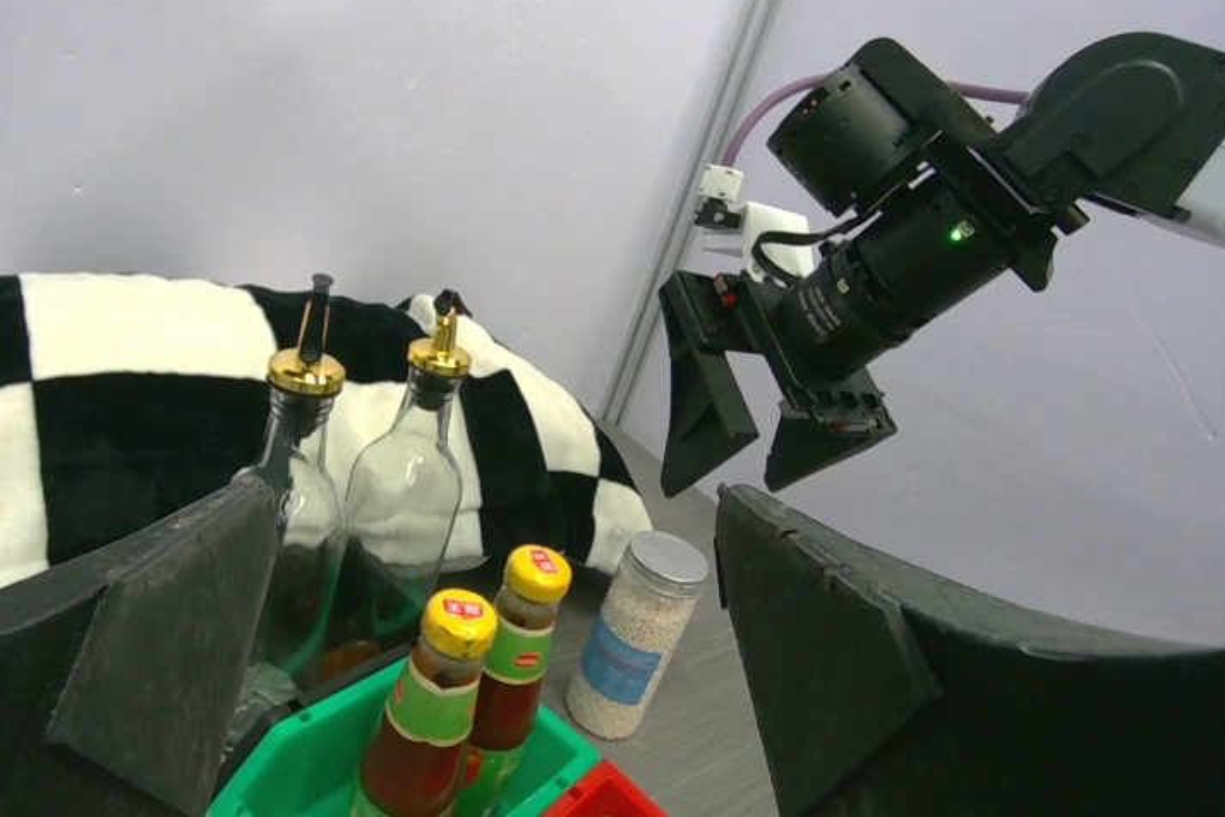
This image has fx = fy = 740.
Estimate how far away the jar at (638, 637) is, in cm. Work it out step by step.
Real span ≈ 5.5 cm
Opposite edges: (597, 618), (672, 653)
Apparent span = √((672 − 597)² + (653 − 618)²) = 83 px
Depth = focal length × real span / apparent span = 740 × 5.5 / 83 = 49.0 cm
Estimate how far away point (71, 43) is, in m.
0.562
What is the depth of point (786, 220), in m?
0.441
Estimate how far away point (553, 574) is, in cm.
37.3
